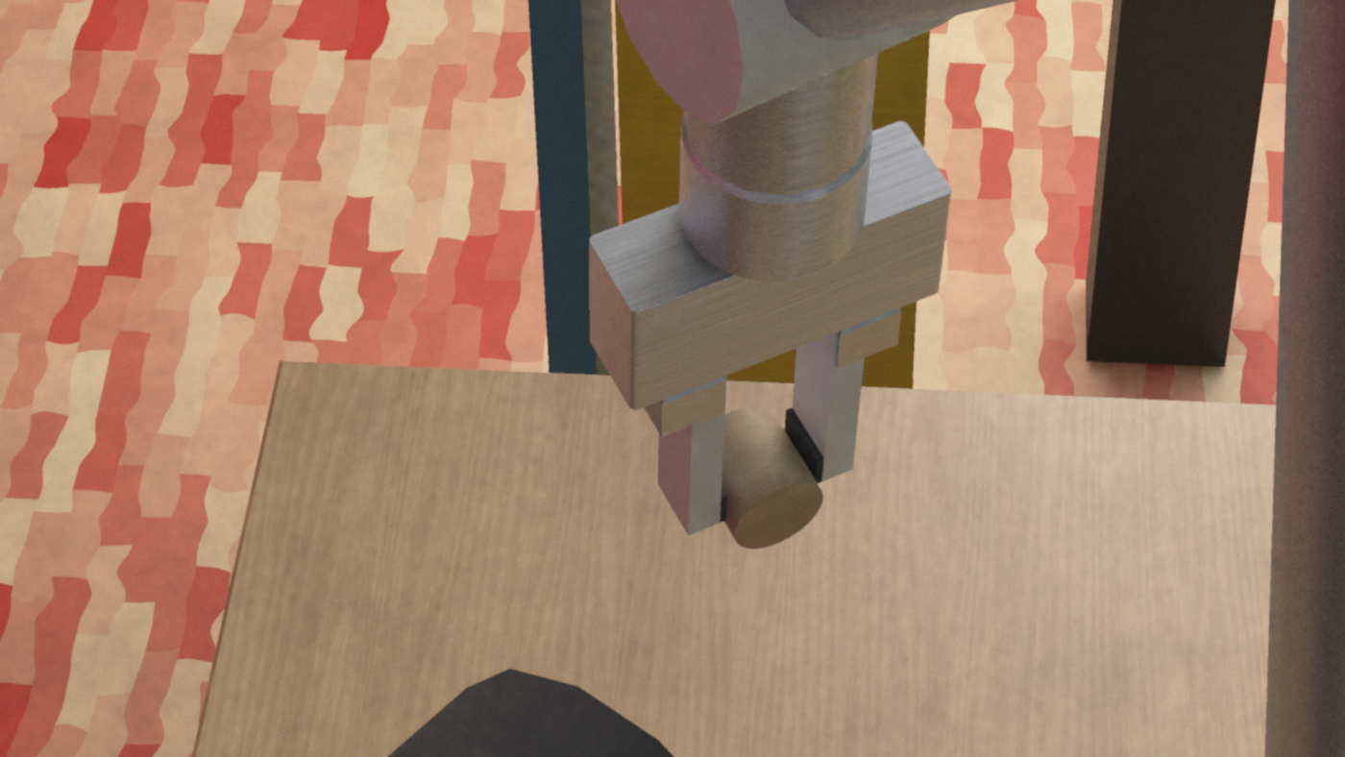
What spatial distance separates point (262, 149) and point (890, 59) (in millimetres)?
1183

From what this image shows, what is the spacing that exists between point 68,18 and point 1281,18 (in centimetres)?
102.5

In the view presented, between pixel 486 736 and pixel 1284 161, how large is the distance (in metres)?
0.211

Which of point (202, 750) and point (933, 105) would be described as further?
point (933, 105)

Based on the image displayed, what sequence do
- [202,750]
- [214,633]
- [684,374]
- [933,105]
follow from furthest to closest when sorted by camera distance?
1. [933,105]
2. [214,633]
3. [202,750]
4. [684,374]

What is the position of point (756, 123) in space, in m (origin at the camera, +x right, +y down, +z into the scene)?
(0.023, -0.069, 0.947)

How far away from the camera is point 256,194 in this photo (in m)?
2.797

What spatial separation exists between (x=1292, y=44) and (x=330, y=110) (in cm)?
218.4

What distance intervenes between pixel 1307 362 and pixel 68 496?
74.53 inches

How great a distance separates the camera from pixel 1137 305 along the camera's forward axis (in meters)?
2.600

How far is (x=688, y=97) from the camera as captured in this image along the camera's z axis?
3.051 feet

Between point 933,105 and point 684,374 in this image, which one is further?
point 933,105

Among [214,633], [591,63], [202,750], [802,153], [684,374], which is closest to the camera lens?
[802,153]

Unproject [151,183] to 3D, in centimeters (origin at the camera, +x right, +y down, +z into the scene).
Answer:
(-42.0, -15.8, 280.8)

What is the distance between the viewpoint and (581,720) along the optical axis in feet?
2.384

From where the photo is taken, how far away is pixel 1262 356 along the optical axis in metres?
2.651

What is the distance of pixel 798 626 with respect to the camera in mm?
1300

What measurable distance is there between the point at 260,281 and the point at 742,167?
179.4 centimetres

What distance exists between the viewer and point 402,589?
1316 mm

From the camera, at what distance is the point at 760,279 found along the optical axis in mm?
1000

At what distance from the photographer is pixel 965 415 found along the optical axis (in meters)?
1.376

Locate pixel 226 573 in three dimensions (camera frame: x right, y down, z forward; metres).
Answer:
(-0.321, 0.141, 2.510)
